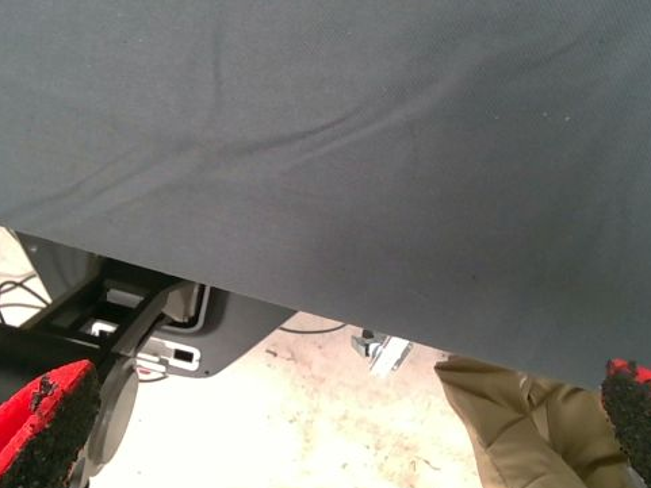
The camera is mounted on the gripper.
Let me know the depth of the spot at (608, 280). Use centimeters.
22.1 cm
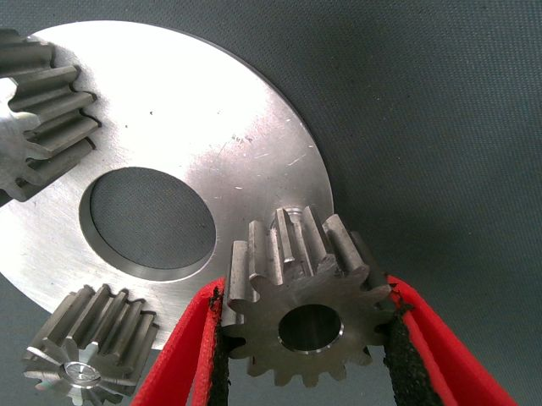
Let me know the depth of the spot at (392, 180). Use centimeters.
11.9 cm
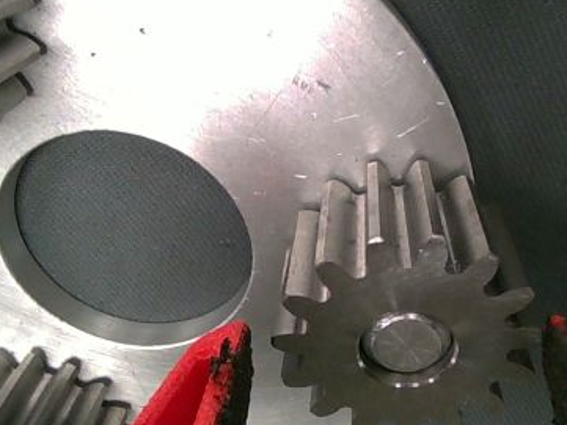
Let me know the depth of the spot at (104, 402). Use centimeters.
14.9 cm
